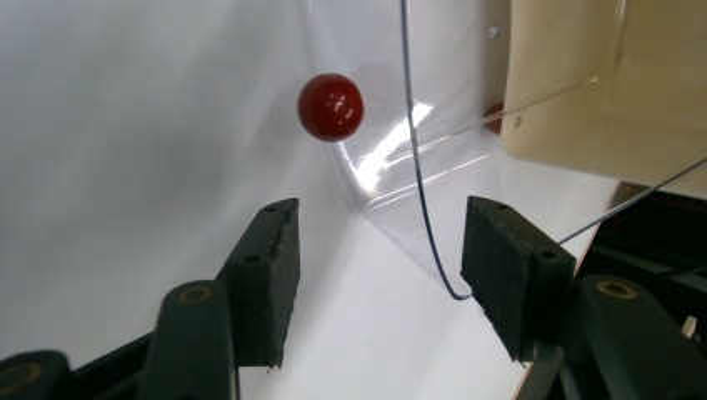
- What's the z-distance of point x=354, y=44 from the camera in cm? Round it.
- I'd estimate 15 cm.
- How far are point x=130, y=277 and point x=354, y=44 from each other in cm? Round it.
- approx 12 cm
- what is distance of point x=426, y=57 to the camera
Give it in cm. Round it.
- Approximately 18 cm.
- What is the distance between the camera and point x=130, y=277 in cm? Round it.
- Looks like 12 cm.
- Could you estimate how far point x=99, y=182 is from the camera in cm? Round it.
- Close to 11 cm.
